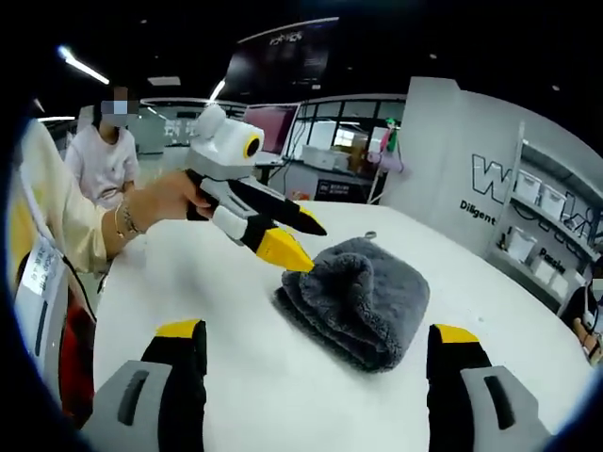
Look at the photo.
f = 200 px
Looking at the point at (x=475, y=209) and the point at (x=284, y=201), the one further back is the point at (x=475, y=209).
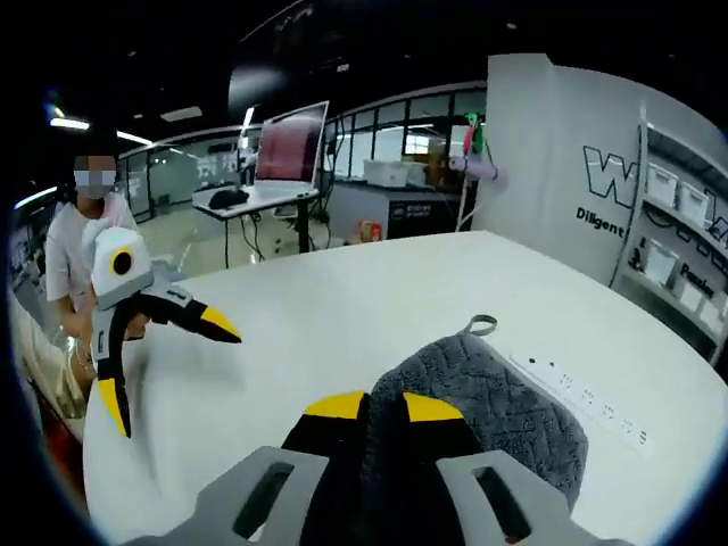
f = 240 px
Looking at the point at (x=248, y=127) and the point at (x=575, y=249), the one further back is the point at (x=248, y=127).
